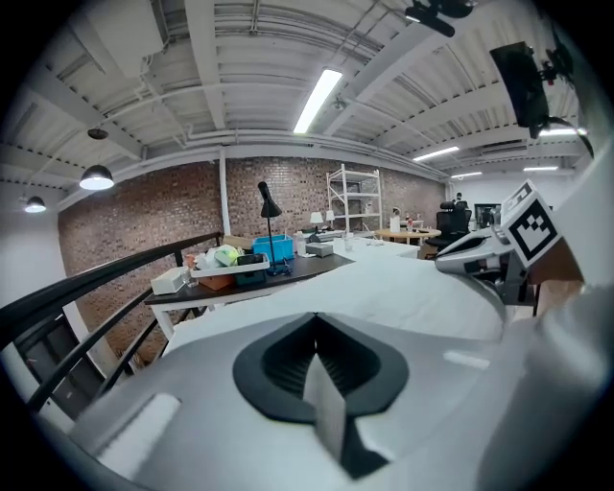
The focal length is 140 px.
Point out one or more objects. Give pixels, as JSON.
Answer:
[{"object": "pillowcase", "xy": [403, 298]}]

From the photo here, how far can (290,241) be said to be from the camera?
105.6 cm

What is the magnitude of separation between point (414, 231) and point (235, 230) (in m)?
2.98

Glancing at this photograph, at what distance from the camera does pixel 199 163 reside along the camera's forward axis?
2.16 m

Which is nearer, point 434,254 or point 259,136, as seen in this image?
point 259,136

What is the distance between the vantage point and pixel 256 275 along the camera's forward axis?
0.68 metres

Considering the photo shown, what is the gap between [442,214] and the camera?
239.8 centimetres

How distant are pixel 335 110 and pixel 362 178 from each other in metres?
1.51

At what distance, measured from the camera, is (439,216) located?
2454 mm

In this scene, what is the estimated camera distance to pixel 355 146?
2775mm

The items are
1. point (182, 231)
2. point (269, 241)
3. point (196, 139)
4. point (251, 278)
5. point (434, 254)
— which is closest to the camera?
point (251, 278)

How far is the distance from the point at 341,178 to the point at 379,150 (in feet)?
4.08

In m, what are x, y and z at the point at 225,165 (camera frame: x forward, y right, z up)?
(2.357, -1.626, 1.471)

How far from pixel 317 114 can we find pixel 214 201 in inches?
98.79

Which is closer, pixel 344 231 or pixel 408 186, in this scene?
pixel 344 231

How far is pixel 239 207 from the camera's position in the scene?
2546 millimetres

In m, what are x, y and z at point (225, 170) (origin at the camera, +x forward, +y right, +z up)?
(2.369, -1.619, 1.373)

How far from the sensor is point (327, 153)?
2.99 meters
